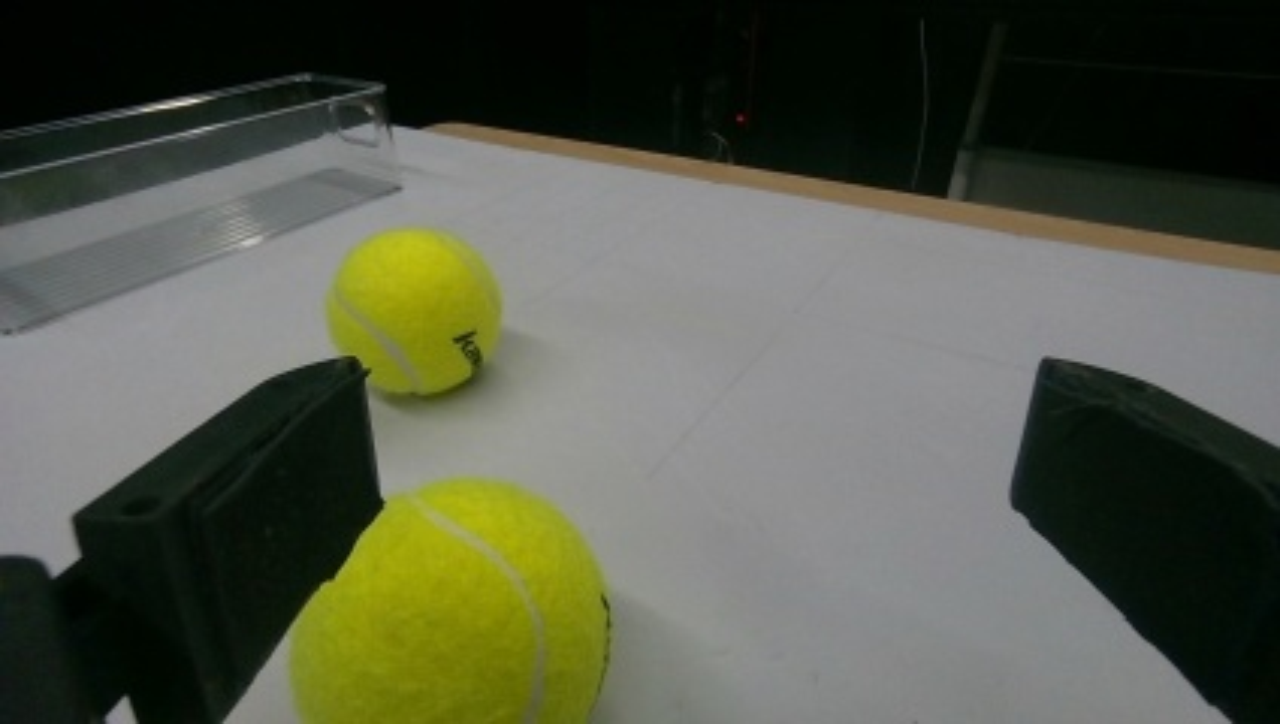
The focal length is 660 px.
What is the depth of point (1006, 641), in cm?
17.3
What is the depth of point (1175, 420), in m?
0.069
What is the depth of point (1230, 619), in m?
0.064
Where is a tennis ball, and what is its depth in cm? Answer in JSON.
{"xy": [415, 294], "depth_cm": 23.6}
